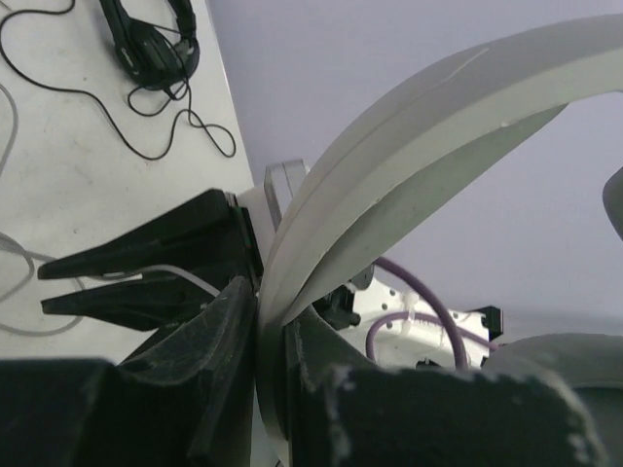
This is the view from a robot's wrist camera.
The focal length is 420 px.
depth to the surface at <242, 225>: 27.0 cm
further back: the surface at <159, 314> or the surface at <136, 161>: the surface at <136, 161>
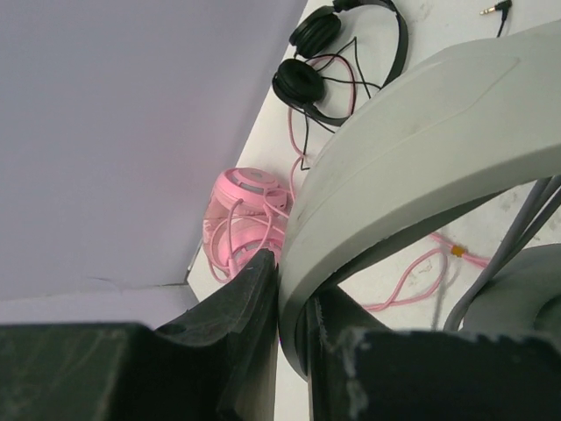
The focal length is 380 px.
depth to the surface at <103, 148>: 55.3 cm
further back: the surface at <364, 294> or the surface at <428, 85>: the surface at <364, 294>
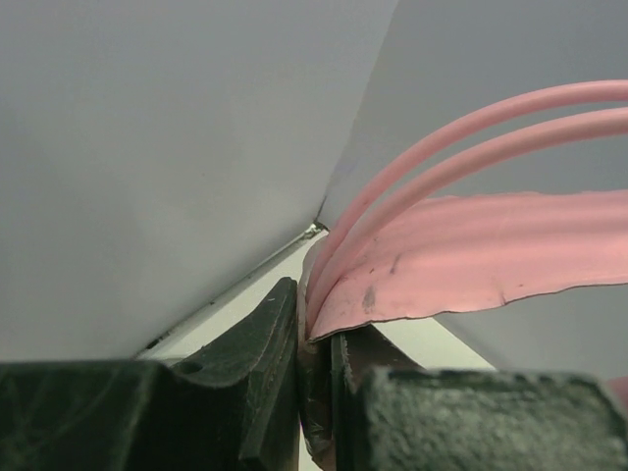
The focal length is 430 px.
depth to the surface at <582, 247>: 8.6 cm
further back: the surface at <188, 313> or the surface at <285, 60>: the surface at <188, 313>
